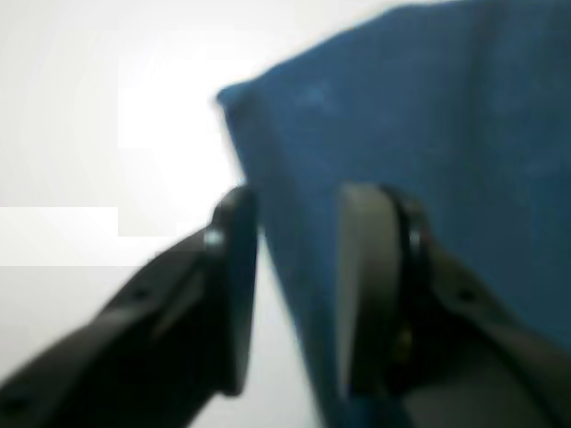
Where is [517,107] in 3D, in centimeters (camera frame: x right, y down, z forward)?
(8.3, -3.8, 17.8)

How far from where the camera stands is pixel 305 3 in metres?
0.21

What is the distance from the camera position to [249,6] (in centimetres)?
21.1

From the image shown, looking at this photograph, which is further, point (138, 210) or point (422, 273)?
point (138, 210)

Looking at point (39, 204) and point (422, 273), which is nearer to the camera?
point (422, 273)

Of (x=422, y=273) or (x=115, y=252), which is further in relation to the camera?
(x=115, y=252)

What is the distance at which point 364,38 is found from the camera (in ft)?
0.63

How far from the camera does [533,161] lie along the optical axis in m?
0.17

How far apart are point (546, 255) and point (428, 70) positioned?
0.08 metres

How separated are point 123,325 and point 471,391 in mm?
54

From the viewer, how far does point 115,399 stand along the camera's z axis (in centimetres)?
6.9

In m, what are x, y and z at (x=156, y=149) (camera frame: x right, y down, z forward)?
(-0.049, -0.024, 0.194)

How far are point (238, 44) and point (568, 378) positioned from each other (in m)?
0.18

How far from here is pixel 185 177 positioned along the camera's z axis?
0.617ft

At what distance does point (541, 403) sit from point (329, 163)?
13.2 centimetres

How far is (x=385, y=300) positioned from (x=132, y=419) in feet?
0.15

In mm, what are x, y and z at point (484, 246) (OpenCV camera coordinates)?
(69, 11, 169)

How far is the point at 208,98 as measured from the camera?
0.20 meters

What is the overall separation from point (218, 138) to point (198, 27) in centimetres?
5.3

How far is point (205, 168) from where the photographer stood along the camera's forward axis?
0.618 ft

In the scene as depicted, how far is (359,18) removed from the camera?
0.20 m
